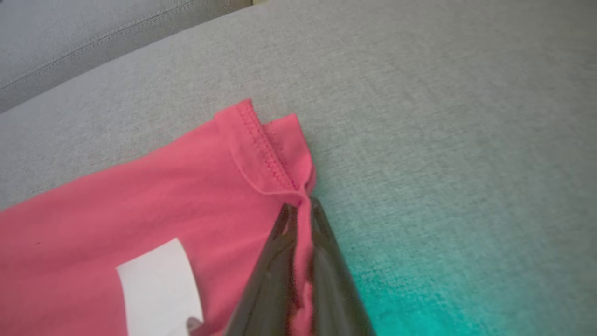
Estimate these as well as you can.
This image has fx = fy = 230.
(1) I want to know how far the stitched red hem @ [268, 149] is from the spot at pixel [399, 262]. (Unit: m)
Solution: Around 0.073 m
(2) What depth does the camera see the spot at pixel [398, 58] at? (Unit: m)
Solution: Around 0.137 m
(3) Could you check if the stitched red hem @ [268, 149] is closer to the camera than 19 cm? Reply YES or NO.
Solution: YES
